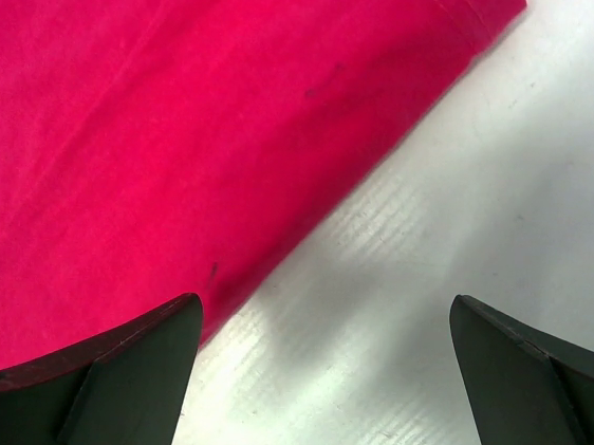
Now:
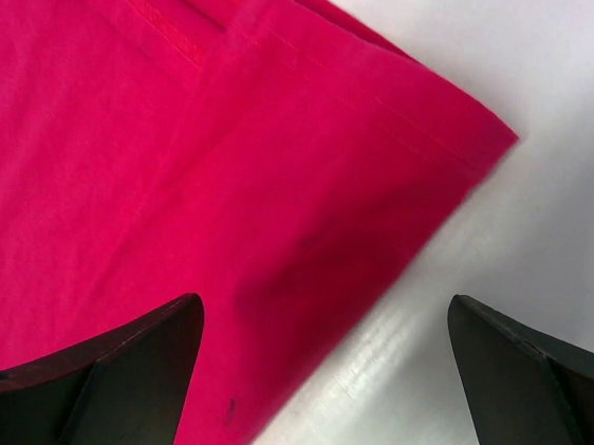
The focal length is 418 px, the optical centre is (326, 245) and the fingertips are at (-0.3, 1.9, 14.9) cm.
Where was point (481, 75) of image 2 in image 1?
out of view
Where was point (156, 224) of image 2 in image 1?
[140, 88]
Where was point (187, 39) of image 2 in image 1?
out of view
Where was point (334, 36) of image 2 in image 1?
out of view
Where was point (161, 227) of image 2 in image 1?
[145, 92]
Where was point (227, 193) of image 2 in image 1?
[224, 57]
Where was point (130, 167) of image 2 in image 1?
[113, 26]
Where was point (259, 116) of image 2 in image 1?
out of view
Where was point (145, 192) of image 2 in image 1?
[128, 53]
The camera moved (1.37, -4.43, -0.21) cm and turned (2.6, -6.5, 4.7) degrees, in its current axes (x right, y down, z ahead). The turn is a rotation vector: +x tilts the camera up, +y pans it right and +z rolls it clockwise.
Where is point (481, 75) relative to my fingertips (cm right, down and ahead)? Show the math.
Match in image 1: out of view, so can't triangulate
Depth ≈ 14.4 cm
Right of the camera = (x - centre x) · depth / focal length = (481 - 326) · 14.4 / 418 = 5.3 cm
Down from the camera = (y - centre y) · depth / focal length = (75 - 245) · 14.4 / 418 = -5.9 cm
Offset = (right, down, depth) - fingertips = (5.3, -5.9, 14.4) - (-0.3, 1.9, 14.9) = (5.6, -7.8, -0.5) cm
Would the fingertips close on that exact spot? no
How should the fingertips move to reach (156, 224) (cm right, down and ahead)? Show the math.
Match in image 1: (140, 88)
Lens distortion: small
Without the rotation = (140, 88) rotated by (-2.6, 6.5, -4.7) degrees = (186, 128)
Disparity in y = 128 - 224 = -96 px
Pixels from centre = 128 - 245 = -117 px
Depth = (focal length · move down - pixels from centre · move ahead) / disparity = (418 · (-4.43) - (-117) · (-0.21)) / (-96) = (-1851.74 - 24.57) / (-96) = -1876.31 / (-96) = 19.5 cm
Right of the camera = (x - centre x) · depth / focal length = (156 - 326) · 19.5 / 418 = -7.9 cm
Down from the camera = (y - centre y) · depth / focal length = (224 - 245) · 19.5 / 418 = -1.0 cm
Offset = (right, down, depth) - fingertips = (-7.9, -1.0, 19.5) - (-0.3, 1.9, 14.9) = (-7.6, -2.9, 4.6) cm
Would the fingertips close on that exact spot? no
